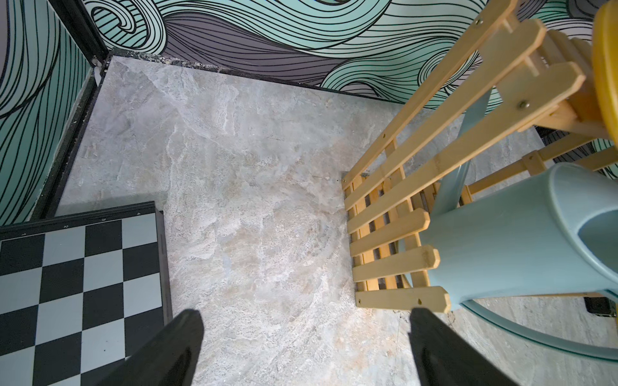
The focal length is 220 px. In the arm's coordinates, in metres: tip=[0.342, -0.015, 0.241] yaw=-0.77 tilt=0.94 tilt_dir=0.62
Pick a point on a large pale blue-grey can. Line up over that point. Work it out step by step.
Large pale blue-grey can: pixel (502, 240)
Going straight down, the gripper lands at: (266, 310)
Error right in the image ≈ 0.225 m
Error up in the image ≈ 0.061 m
Image right, in the arm's axes = (cos(yaw), sin(yaw)) = (cos(-0.77), sin(-0.77)) = (0.718, -0.696)
Image up, in the arm's axes = (-sin(yaw), cos(yaw)) = (0.696, 0.718)
Move = error right * image right + error up * image up = 0.225 * (0.718, -0.696) + 0.061 * (0.696, 0.718) = (0.204, -0.113) m
Target = tip + move = (0.342, -0.015) + (0.204, -0.113) = (0.546, -0.128) m
Length of the move = sqrt(0.204^2 + (-0.113)^2) = 0.233 m
Lined up to begin with (within 0.02 m)? 0.233 >= 0.02, so no
